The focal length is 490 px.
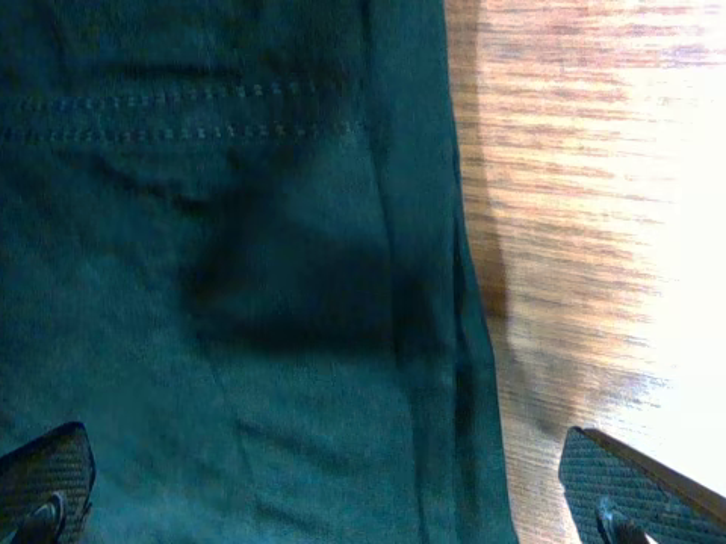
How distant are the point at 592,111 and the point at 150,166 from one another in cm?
8.8

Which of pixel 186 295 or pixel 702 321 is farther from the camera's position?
pixel 186 295

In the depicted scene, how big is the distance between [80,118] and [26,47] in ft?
0.061

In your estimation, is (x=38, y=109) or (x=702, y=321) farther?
(x=38, y=109)

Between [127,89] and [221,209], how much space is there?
0.032 metres

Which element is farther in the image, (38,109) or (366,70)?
(38,109)

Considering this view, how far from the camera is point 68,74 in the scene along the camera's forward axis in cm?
10.4

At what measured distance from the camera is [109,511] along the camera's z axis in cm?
15.8

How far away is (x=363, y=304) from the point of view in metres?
0.104

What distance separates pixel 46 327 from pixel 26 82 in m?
0.067

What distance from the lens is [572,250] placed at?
8.8 cm

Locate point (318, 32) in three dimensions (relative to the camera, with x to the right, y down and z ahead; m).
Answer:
(-0.008, -0.042, 0.086)

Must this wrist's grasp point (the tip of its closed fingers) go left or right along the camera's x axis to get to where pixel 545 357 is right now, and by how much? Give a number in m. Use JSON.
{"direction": "right", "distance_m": 0.041}

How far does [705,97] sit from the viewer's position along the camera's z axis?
0.073 metres

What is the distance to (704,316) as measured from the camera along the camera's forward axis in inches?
3.38

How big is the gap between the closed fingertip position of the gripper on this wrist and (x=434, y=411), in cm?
2.5

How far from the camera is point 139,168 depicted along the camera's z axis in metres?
0.107

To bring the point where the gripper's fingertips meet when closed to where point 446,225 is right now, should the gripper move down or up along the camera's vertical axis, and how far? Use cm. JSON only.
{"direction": "up", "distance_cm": 4.3}

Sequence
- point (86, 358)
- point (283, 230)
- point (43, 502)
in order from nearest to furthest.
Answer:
point (43, 502) → point (283, 230) → point (86, 358)

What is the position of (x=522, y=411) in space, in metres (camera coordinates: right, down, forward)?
(0.033, 0.029, 0.105)

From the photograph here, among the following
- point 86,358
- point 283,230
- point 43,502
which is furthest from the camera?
point 86,358

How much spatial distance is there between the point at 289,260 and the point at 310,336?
0.018 metres

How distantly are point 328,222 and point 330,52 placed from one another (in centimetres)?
3.2

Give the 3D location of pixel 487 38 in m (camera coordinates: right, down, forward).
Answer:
(0.020, -0.037, 0.078)

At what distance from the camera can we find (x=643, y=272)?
0.086m

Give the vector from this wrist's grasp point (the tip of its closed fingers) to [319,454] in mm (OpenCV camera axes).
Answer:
(-5, 10, 25)

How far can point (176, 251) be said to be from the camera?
0.112 m
